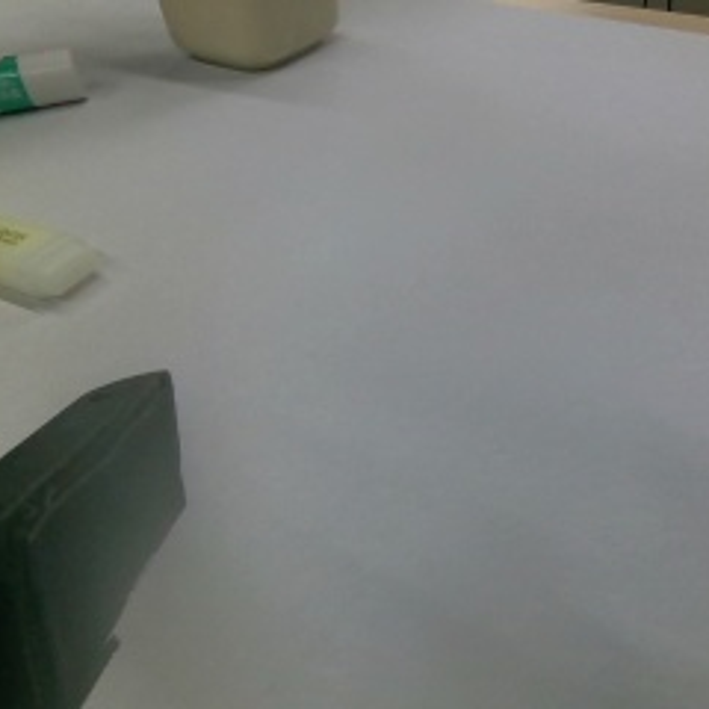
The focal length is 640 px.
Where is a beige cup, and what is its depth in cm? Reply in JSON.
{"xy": [237, 33], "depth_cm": 33.4}
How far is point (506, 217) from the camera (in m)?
0.233
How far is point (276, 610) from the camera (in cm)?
13.3
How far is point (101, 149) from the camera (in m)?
0.293
